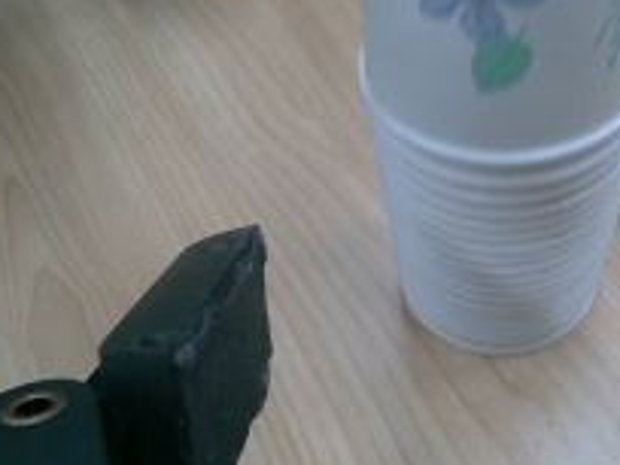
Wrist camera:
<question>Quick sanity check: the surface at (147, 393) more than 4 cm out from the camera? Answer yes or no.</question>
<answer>Yes.</answer>
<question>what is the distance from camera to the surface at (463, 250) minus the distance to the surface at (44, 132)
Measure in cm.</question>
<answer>Around -16.1 cm.</answer>
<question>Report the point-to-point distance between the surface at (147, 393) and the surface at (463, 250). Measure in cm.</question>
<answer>Around 11.9 cm.</answer>
